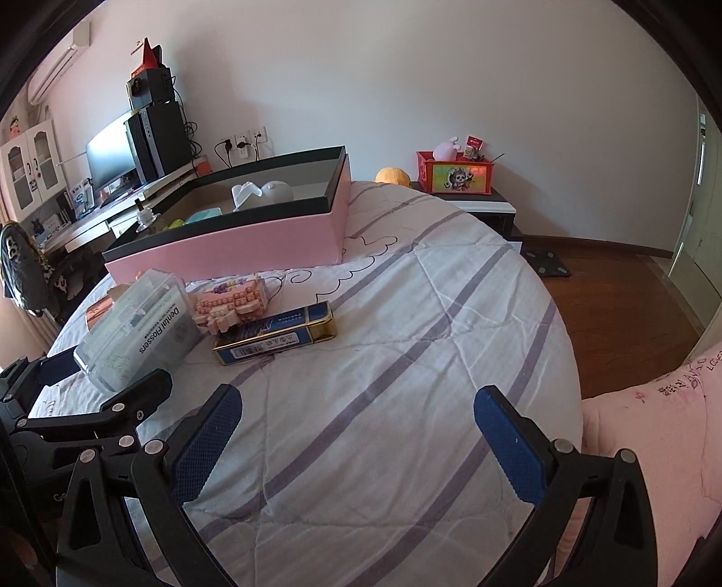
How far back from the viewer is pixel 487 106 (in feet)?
3.235

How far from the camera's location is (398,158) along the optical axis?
122.3 centimetres

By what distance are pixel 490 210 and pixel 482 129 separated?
1.661ft

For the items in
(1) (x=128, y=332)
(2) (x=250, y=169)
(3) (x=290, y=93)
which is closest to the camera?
(1) (x=128, y=332)

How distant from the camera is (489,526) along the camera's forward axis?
0.078 m

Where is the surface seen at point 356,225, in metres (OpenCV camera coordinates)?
(0.001, -0.087, 0.277)

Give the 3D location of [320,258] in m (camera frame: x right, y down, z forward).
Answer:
(-0.029, -0.042, 0.227)

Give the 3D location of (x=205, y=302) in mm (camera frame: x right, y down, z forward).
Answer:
(-101, -5, 169)

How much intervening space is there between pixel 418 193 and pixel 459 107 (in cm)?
115.1

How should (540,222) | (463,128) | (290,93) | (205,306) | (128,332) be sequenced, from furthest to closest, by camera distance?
1. (540,222)
2. (463,128)
3. (290,93)
4. (205,306)
5. (128,332)

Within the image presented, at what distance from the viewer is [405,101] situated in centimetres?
102.1

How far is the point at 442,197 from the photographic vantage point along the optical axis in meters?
1.091

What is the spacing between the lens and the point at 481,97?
0.960 metres

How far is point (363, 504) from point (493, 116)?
155.6cm

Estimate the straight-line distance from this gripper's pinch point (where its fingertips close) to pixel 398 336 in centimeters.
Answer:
4.5

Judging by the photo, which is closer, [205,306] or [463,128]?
[205,306]

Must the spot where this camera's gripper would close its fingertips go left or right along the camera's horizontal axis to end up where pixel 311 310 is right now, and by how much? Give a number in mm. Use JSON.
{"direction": "left", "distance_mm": 28}

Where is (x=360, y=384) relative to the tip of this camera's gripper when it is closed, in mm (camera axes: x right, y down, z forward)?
(1, 2, 11)

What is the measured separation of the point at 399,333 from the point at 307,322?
0.180ft

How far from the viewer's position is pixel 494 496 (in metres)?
0.087

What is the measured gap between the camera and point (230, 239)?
0.214m

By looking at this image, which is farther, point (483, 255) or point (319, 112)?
point (319, 112)

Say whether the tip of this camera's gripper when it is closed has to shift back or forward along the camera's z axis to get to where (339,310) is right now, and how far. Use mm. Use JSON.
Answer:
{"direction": "forward", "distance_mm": 54}

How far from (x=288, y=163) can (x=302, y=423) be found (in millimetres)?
385

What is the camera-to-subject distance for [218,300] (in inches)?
6.63

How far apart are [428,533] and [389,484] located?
2.9 cm

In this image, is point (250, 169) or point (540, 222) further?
point (540, 222)
